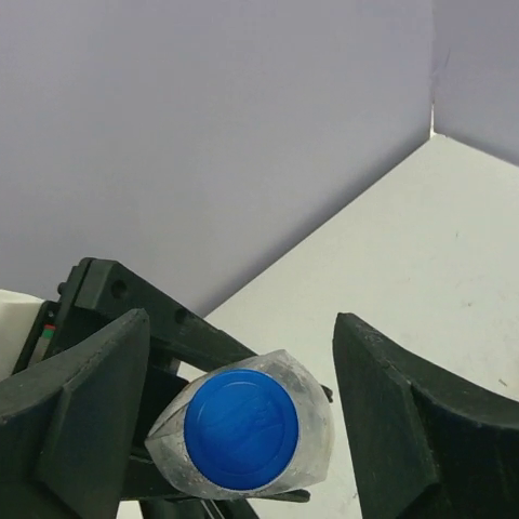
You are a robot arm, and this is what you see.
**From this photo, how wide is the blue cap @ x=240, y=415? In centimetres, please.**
I'd say 2.8 cm.

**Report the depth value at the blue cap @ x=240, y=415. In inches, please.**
That's 4.6 in.

